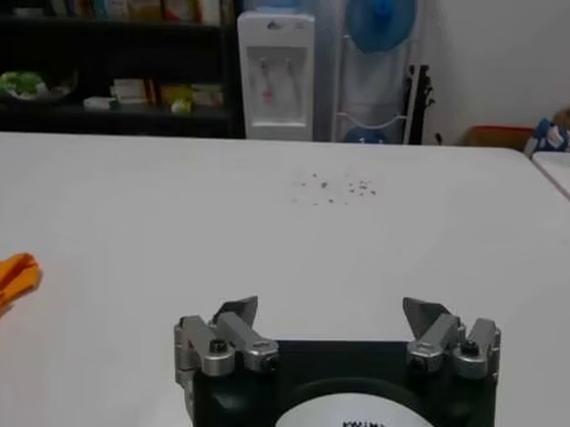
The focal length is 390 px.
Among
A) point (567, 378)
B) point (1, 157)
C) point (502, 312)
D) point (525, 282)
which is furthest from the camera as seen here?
point (1, 157)

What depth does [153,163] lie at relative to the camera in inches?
23.78

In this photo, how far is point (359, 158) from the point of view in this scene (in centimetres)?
61.0

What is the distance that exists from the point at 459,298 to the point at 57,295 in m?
0.379

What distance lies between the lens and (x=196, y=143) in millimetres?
666

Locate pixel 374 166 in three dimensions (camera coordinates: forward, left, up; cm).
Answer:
(58.2, -13.8, 7.2)

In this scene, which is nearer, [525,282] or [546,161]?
[525,282]

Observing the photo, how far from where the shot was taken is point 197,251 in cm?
42.4

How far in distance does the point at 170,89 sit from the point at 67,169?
4.659 ft

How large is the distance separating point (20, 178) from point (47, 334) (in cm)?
33.2

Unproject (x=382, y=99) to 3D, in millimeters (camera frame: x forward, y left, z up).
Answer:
(1885, -486, 568)

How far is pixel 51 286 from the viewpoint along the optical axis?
15.11 inches

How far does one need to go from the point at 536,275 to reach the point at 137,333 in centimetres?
38.6

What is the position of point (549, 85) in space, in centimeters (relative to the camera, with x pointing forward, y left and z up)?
(176.7, -128.3, 62.2)

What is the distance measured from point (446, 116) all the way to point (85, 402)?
199.0cm

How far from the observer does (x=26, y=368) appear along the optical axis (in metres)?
0.308

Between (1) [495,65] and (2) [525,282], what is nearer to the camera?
(2) [525,282]

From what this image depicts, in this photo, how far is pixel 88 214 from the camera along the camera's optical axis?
0.489 m

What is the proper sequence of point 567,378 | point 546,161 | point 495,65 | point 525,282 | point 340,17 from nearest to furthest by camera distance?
point 567,378 < point 525,282 < point 546,161 < point 340,17 < point 495,65

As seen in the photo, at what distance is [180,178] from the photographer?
1.847 feet

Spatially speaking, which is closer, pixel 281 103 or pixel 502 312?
pixel 502 312

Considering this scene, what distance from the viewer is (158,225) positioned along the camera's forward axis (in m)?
0.466

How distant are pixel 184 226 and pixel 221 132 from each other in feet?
5.150
